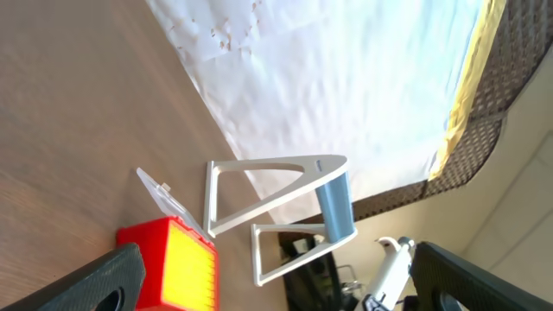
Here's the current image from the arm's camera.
Question: How far to the side of the end effector does the tip box @ column 173, row 268 lie (cm)? Return JSON. Count left as positive.
Answer: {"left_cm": 10.1}

Question: Quick one: depth of the tip box @ column 173, row 268 (cm)? Return JSON.
Answer: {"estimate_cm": 26.8}

